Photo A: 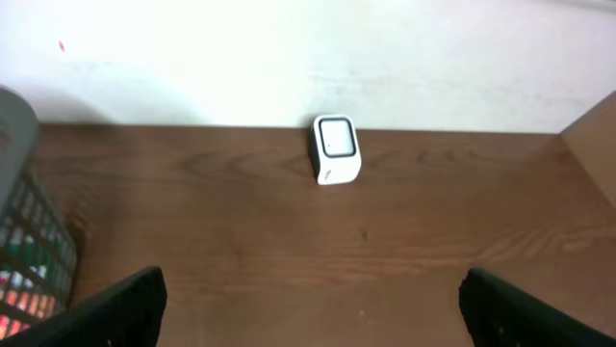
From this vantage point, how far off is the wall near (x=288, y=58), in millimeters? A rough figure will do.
556
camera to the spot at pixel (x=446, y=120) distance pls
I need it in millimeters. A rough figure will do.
804
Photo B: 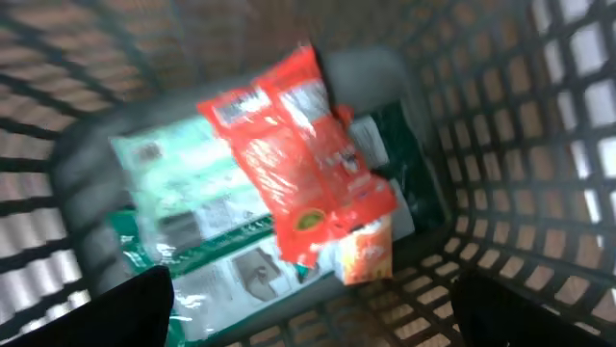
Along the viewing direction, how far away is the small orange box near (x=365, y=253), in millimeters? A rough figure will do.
288
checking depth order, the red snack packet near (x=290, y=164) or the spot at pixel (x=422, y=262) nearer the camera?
red snack packet near (x=290, y=164)
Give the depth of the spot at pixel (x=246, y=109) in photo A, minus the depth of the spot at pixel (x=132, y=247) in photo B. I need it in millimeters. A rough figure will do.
369
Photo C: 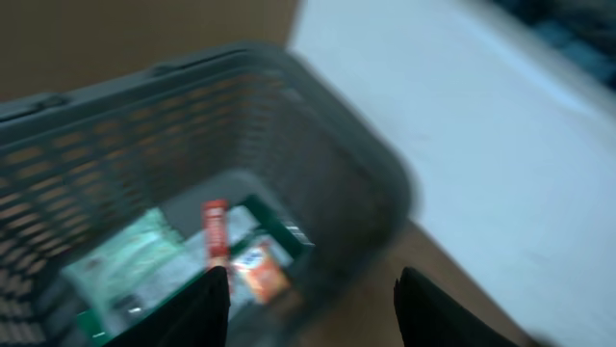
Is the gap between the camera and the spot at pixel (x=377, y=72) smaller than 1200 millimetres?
yes
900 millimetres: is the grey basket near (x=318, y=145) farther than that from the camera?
no
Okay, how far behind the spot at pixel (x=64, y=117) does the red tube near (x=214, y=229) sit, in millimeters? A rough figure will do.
200
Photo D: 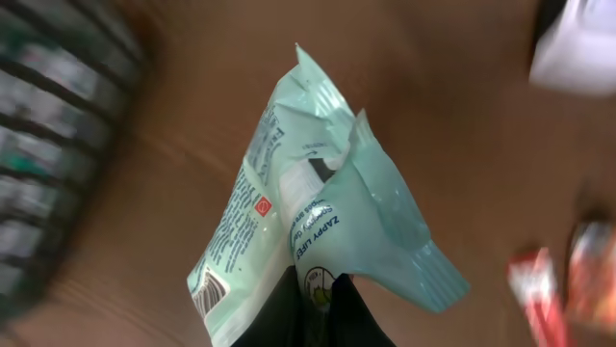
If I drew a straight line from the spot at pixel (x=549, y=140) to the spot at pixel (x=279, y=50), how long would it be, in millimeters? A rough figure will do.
303
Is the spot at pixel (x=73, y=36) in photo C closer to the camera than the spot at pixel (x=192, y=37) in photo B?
no
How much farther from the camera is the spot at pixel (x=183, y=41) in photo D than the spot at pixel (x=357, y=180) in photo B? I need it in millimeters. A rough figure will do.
110
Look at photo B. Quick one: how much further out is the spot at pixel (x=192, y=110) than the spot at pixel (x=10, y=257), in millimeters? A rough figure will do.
80
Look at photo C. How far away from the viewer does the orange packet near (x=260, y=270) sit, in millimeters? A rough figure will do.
465
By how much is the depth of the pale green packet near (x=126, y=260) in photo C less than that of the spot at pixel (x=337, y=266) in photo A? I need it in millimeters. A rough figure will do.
130
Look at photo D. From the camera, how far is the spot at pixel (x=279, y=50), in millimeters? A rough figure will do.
363
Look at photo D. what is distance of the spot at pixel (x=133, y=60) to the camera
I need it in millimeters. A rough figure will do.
322
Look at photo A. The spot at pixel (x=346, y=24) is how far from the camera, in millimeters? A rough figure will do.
521
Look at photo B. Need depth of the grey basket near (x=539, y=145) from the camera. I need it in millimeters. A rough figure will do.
236
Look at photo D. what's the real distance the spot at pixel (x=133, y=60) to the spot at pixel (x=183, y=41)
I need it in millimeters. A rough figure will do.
75
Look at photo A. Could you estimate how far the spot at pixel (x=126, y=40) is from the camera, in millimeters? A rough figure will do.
475
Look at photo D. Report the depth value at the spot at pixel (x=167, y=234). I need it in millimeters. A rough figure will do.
333
